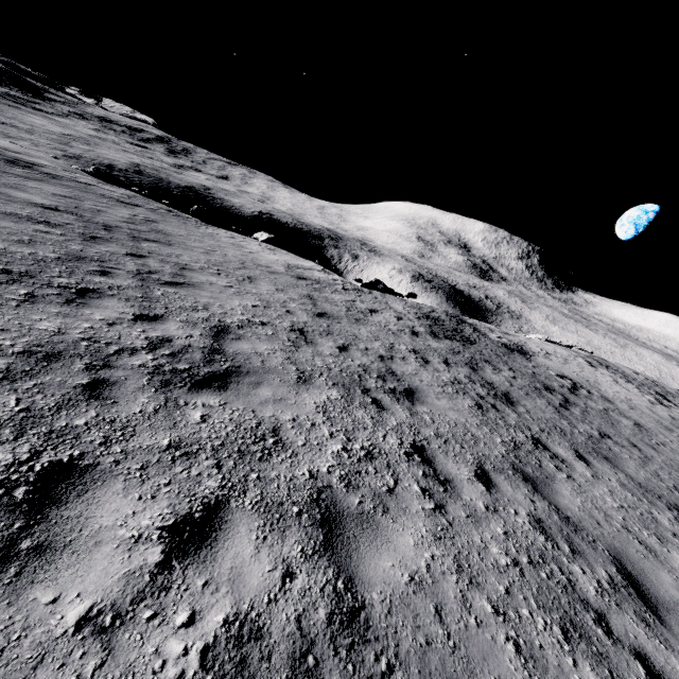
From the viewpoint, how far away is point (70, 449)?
8.95 ft

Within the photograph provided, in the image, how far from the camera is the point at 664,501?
7.07 meters

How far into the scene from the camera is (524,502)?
4848 millimetres

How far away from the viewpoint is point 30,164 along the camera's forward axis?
14742 millimetres

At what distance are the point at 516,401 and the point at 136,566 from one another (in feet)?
32.1

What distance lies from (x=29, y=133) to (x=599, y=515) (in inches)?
4375

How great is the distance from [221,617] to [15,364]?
3130 mm

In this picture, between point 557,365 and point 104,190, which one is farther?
point 557,365

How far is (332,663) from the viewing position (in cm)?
205

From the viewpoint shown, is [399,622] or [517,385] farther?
[517,385]

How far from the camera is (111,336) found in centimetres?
457

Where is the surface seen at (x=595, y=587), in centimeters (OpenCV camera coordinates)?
(283, 273, 374)

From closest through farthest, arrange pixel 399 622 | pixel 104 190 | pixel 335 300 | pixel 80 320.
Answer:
pixel 399 622 < pixel 80 320 < pixel 335 300 < pixel 104 190

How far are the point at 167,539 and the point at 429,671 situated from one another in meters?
1.96

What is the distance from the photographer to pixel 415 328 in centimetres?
1357

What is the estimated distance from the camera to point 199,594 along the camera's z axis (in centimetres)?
212

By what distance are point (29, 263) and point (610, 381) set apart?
83.7ft

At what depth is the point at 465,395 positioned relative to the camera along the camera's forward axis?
8570 mm

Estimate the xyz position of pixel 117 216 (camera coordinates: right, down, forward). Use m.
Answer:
(-7.75, -4.27, 11.84)

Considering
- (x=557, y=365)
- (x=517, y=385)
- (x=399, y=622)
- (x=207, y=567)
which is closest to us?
(x=207, y=567)

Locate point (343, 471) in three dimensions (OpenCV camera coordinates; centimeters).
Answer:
(4, 149, 383)

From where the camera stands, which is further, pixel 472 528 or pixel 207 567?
pixel 472 528

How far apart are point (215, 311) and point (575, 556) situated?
6988 mm
